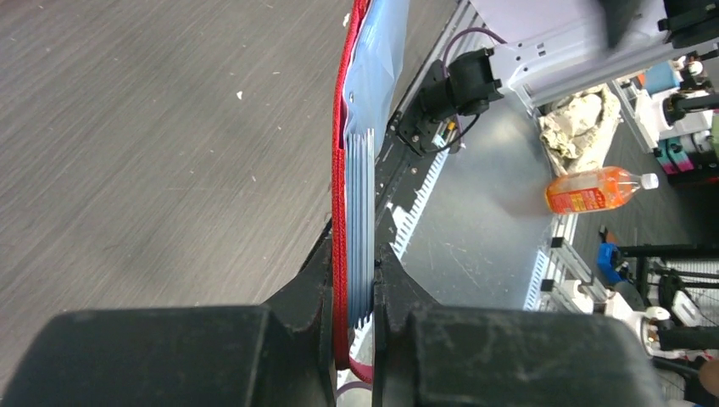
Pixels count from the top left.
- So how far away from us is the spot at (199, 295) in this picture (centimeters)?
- 39.9 centimeters.
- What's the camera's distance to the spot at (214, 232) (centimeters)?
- 41.6 centimeters.
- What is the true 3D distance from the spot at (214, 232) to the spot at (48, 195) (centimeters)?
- 15.2 centimeters.
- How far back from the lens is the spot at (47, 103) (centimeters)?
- 34.3 centimeters.
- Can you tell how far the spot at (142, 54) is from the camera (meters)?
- 0.397 meters.
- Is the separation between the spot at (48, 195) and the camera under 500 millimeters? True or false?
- True.
